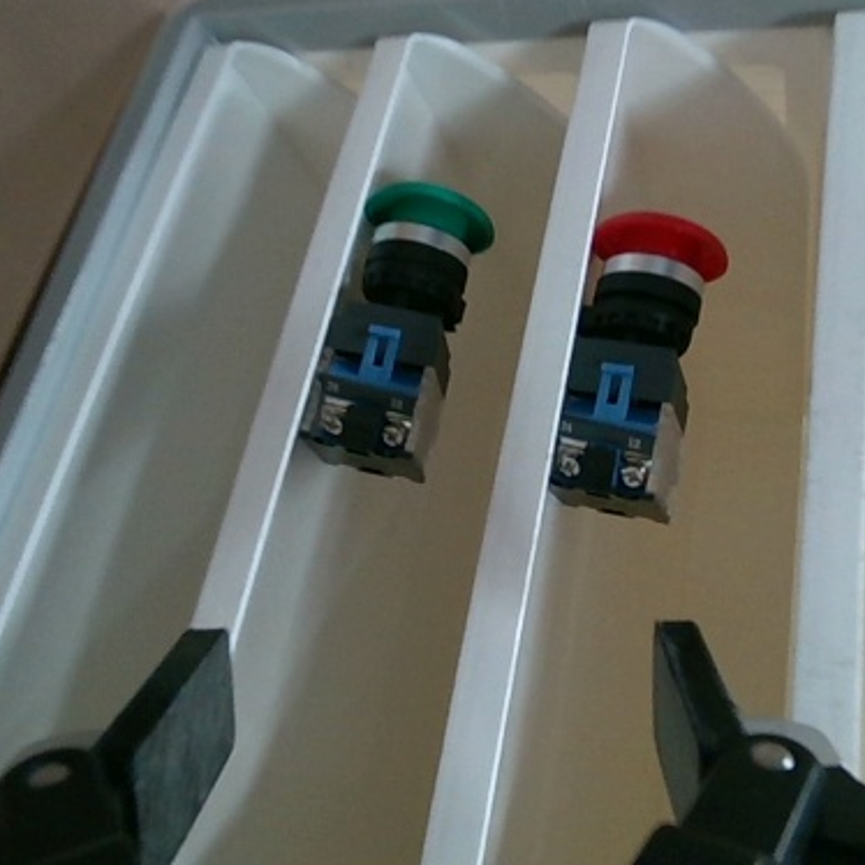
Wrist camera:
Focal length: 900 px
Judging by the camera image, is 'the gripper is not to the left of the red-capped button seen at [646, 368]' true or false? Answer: false
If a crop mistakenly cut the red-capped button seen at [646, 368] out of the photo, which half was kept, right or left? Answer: left
